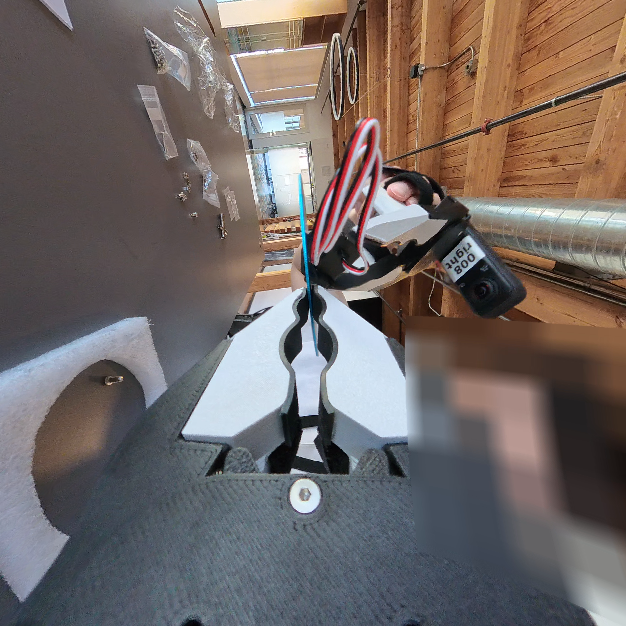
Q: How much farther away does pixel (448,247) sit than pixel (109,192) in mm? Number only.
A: 76
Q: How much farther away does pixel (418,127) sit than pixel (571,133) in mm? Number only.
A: 1527
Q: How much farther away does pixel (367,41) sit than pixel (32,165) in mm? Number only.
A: 4764
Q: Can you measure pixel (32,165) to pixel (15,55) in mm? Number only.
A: 57
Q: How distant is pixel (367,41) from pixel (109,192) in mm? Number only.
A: 6954
